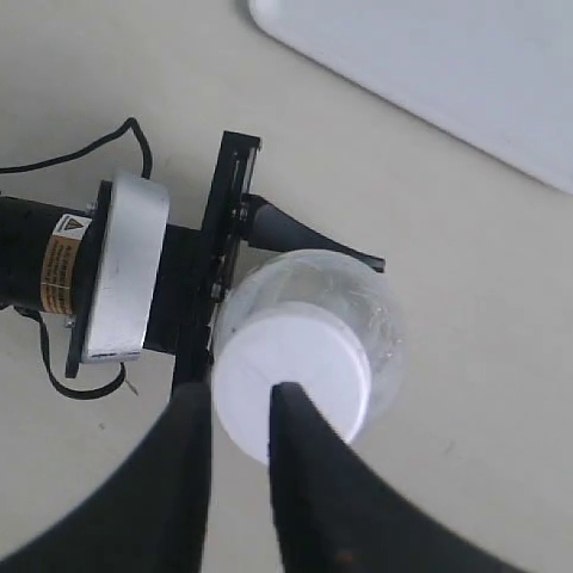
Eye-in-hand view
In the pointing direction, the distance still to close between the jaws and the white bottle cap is 4 centimetres.
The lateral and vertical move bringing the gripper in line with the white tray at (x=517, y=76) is 17 centimetres right and 5 centimetres up.
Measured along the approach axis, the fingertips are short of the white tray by 27 centimetres.
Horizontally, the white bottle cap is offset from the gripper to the right.
